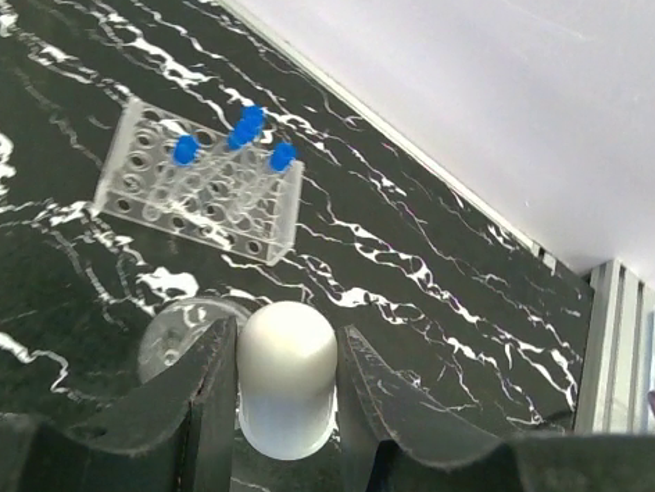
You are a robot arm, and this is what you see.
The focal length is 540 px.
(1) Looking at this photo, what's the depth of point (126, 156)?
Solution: around 34.3 centimetres
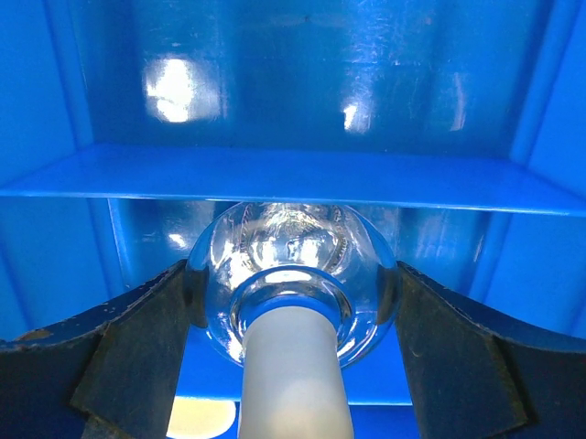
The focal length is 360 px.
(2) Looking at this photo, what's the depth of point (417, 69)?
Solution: around 14.1 centimetres
